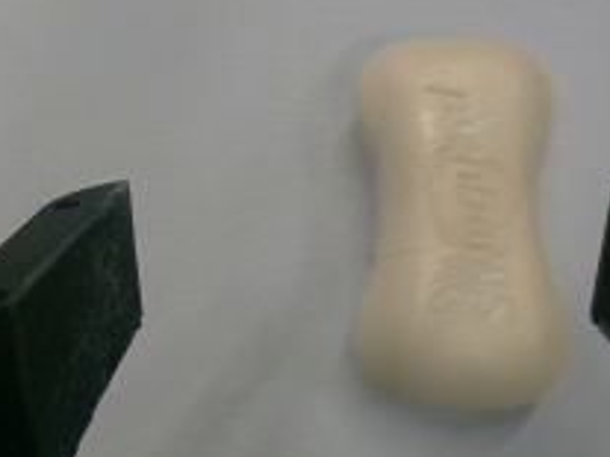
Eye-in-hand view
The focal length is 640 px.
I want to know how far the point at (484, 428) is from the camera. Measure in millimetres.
Estimated at 163 millimetres.
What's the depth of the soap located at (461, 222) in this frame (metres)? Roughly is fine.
The soap located at (461, 222) sits about 0.14 metres away.
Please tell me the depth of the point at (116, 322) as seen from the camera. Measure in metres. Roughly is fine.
Roughly 0.10 metres from the viewpoint.
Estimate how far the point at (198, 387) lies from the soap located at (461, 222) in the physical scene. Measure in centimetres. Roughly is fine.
Looks like 8 centimetres.
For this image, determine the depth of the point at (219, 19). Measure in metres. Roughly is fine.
Somewhere near 0.19 metres.
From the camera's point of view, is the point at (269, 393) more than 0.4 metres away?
No
